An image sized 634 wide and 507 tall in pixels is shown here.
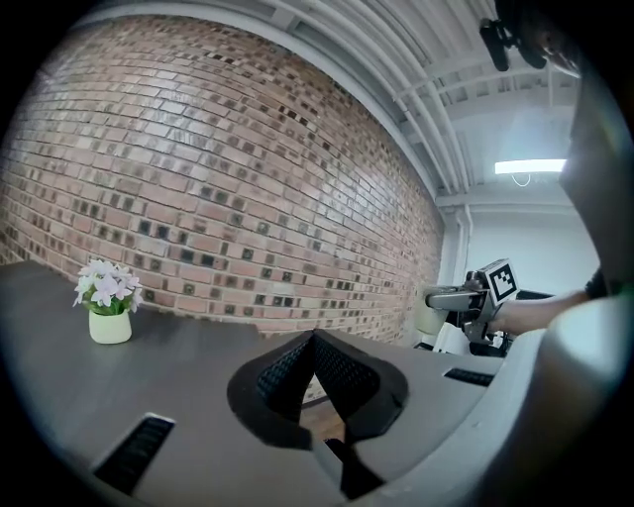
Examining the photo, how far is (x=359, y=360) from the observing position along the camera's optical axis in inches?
2.41

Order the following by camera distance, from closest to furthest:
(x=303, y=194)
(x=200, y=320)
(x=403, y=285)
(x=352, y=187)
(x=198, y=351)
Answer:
1. (x=198, y=351)
2. (x=200, y=320)
3. (x=303, y=194)
4. (x=352, y=187)
5. (x=403, y=285)

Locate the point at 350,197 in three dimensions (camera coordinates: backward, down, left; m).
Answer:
(-0.846, -0.322, -0.201)

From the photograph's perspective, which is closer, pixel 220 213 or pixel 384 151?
pixel 220 213

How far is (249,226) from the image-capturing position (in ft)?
1.84

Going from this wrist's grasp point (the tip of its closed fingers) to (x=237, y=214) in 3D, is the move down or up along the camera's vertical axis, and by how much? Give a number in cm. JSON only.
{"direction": "up", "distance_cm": 19.8}

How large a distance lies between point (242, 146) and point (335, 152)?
505 mm

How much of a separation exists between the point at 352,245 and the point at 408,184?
1.04 metres

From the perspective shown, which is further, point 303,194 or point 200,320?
point 303,194

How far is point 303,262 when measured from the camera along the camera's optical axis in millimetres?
714

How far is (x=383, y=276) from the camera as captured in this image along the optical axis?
1.12m

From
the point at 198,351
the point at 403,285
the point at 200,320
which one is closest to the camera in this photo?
the point at 198,351

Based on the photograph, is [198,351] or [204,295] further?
[204,295]

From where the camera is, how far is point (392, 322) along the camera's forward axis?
52.58 inches

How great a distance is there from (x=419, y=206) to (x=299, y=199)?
5.004ft

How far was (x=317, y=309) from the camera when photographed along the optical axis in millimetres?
785

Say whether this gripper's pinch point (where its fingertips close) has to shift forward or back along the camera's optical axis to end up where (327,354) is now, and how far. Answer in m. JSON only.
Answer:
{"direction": "back", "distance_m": 0.027}

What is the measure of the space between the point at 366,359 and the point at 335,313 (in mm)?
867

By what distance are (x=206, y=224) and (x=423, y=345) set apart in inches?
136.99

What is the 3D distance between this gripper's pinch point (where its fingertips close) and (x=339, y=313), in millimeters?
851

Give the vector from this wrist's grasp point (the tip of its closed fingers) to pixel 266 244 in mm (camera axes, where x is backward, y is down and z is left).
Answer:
(-498, -86, 214)

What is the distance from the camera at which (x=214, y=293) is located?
504 millimetres

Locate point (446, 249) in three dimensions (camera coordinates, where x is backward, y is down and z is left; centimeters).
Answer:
(-225.3, -5.0, -240.1)

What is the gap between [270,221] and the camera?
0.61 meters

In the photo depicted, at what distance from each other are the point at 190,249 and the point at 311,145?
726mm

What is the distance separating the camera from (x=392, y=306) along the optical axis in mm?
1280

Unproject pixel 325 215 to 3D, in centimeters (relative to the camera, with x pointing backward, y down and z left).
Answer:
(-75.9, -18.9, -4.7)
